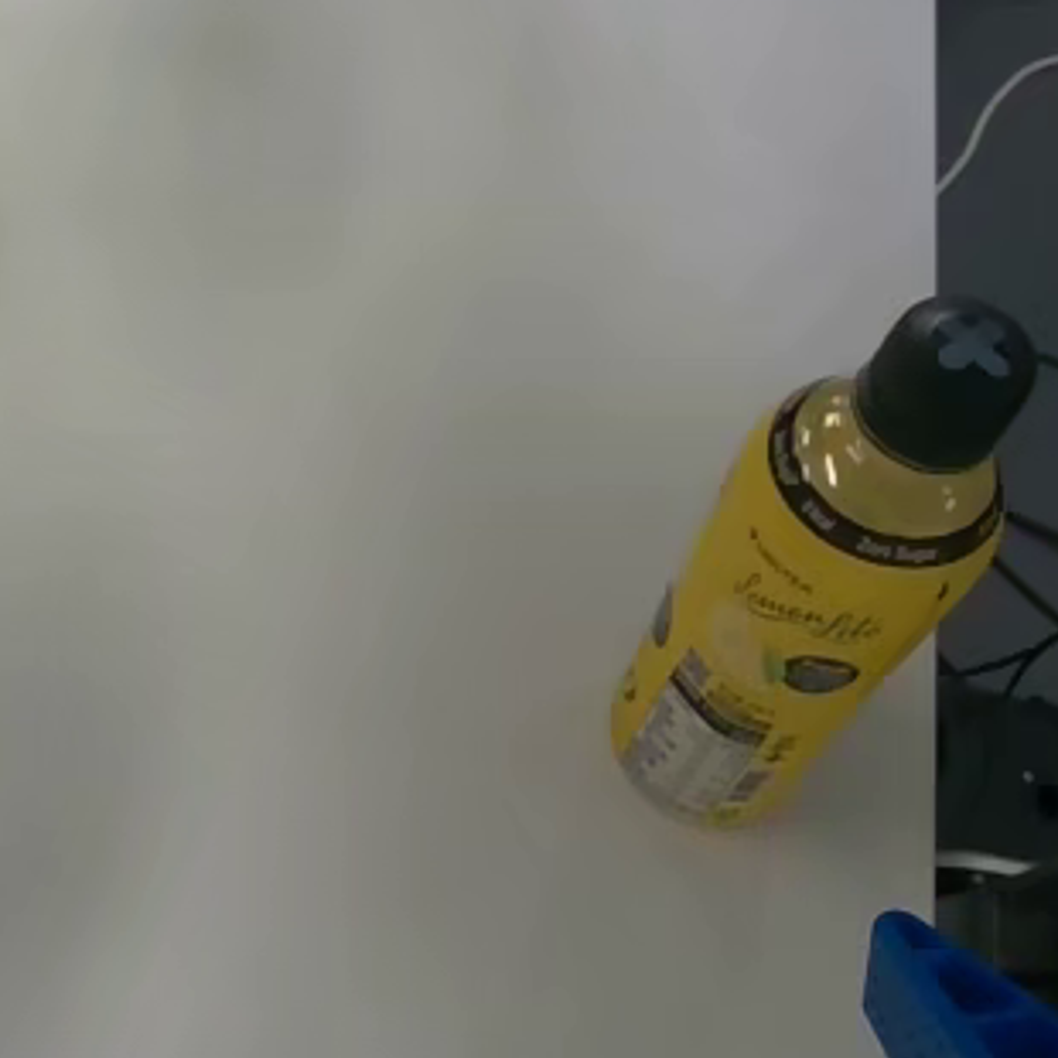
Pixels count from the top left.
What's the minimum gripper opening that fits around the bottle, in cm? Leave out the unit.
5.9
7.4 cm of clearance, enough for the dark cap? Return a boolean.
true
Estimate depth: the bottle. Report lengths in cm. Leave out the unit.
29.6
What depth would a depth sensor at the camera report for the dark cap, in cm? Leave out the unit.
26.6
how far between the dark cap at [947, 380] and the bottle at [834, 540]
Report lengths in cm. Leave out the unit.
4.5
